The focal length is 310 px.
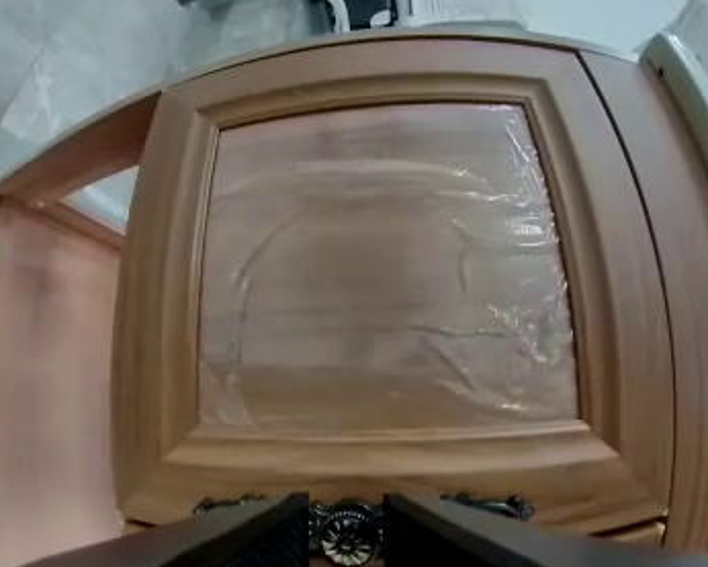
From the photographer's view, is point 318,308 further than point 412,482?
Yes

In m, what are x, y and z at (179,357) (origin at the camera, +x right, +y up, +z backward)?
(-0.083, -0.032, -0.131)

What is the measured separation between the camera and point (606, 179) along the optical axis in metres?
0.140

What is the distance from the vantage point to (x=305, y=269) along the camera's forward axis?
140 millimetres

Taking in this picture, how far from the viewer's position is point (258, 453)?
0.116m

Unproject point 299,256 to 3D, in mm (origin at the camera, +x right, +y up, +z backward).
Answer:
(-25, 13, -142)

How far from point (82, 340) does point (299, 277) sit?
390 mm

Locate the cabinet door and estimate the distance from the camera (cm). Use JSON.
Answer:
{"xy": [383, 275], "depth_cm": 13.6}

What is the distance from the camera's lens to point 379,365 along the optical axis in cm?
12.5

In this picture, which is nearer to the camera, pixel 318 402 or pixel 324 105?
pixel 318 402

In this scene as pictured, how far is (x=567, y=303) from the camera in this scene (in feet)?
0.424

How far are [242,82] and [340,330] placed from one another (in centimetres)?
16.3

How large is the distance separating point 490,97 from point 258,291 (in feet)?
0.573

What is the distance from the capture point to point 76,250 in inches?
13.01

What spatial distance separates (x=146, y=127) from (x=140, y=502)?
276 millimetres

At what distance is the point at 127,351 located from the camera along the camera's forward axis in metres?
0.131

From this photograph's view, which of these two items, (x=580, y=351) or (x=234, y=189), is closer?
(x=580, y=351)

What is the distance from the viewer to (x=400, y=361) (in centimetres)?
12.5
